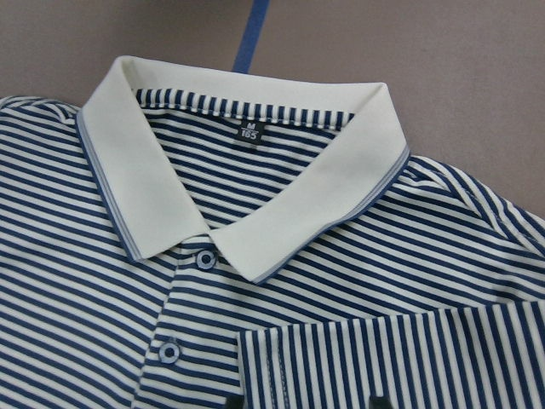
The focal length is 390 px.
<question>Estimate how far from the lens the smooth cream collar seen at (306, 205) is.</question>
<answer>21.4 cm</answer>
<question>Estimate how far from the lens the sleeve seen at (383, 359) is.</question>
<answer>19.7 cm</answer>
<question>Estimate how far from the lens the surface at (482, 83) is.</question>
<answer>23.4 cm</answer>
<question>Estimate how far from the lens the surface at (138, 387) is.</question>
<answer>19.9 cm</answer>
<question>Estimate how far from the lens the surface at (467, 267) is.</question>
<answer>20.7 cm</answer>
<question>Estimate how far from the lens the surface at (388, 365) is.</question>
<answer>19.7 cm</answer>
